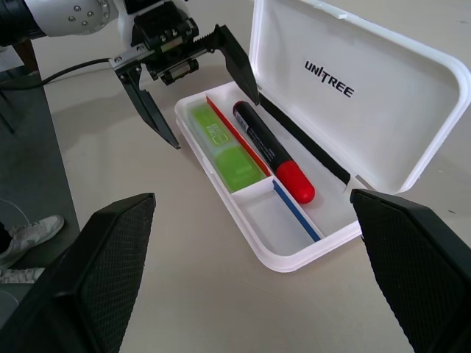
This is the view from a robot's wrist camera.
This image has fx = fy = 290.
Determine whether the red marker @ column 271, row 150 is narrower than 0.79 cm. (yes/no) no
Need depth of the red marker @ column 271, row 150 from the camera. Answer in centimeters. approx. 23.7 cm
